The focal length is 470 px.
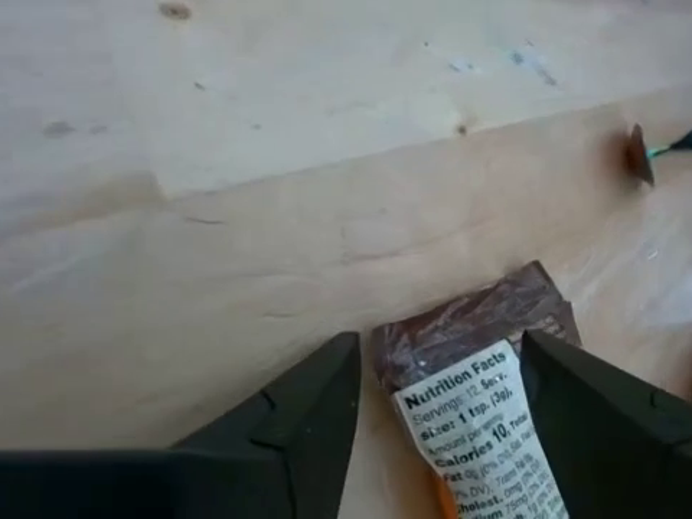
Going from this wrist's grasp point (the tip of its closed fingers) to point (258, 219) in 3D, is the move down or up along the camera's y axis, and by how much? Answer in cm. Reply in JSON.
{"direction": "up", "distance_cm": 2.8}

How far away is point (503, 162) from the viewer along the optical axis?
14.3cm

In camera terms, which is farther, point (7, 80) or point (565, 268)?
point (565, 268)

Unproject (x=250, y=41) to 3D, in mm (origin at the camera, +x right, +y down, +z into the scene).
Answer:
(-20, -46, 102)

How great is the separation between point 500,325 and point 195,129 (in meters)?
0.08

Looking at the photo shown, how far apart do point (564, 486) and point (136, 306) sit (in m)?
0.08

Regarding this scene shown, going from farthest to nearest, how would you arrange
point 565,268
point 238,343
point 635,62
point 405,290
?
point 635,62
point 565,268
point 405,290
point 238,343

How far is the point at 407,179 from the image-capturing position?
12.0 cm

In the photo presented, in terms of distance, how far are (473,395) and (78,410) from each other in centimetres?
7.6

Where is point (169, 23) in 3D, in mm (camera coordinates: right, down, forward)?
(-34, -45, 93)

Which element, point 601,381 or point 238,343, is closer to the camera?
point 601,381

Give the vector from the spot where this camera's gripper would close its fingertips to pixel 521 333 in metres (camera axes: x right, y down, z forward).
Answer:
(0.023, -0.001, 0.006)

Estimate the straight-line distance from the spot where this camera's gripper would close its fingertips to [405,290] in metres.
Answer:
0.02

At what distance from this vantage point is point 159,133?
0.09 m

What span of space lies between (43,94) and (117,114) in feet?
0.04

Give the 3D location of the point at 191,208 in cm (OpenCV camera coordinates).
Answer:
(-2.9, -1.0, 9.2)

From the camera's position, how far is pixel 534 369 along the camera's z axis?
3.67 inches

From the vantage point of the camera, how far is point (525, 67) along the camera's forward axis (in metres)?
0.15

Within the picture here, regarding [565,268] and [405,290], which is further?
[565,268]

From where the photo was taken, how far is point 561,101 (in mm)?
164

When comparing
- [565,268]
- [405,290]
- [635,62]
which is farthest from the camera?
[635,62]

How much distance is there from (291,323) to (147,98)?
0.05 m

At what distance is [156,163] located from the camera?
0.293ft

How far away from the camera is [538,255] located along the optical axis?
14.7cm

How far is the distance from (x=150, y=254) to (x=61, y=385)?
0.03 m

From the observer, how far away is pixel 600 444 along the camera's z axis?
0.07 metres

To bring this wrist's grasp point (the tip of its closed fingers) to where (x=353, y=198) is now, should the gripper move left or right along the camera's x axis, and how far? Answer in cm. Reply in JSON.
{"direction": "left", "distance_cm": 1.9}
